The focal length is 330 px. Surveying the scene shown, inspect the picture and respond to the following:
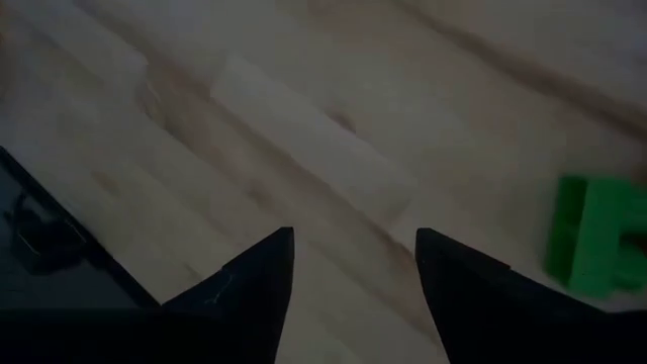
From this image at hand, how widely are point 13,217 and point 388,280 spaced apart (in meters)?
0.393

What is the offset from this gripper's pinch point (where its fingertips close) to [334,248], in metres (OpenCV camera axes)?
(-0.005, 0.031, 0.143)

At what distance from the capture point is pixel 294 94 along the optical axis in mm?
255

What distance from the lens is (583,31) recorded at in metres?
0.189

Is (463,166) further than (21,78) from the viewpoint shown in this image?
No

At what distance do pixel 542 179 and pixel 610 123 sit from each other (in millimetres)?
46

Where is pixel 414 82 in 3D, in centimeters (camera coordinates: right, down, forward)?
(6.0, -6.9, 22.3)

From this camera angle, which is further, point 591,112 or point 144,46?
point 144,46

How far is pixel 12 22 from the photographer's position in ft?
1.205

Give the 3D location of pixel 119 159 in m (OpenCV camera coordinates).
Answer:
(-0.206, -0.024, 0.325)

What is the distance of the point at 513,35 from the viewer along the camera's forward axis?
0.201 meters

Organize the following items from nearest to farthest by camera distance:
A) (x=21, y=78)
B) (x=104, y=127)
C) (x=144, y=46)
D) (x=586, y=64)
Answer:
(x=586, y=64) < (x=144, y=46) < (x=104, y=127) < (x=21, y=78)

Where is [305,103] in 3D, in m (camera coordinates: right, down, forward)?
(-0.016, -0.061, 0.252)

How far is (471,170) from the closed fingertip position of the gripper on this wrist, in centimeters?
13.8

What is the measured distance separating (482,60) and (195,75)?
0.228m

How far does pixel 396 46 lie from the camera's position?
8.89 inches

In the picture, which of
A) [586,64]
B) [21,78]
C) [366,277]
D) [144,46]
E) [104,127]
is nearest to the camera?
[586,64]

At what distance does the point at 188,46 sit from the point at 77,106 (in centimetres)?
15.6

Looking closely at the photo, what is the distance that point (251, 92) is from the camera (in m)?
0.268

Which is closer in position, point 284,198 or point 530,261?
point 530,261

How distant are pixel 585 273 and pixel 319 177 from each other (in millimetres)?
171

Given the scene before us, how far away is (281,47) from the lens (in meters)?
0.256

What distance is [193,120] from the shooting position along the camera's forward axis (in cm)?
29.0

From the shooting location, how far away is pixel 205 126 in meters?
0.286

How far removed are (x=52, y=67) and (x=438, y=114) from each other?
40.1 centimetres

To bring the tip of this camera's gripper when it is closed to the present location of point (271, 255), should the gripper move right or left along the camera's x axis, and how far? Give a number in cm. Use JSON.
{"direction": "left", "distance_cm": 2.4}

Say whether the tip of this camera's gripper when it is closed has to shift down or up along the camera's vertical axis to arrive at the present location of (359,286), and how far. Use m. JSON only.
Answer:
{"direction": "down", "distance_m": 0.059}
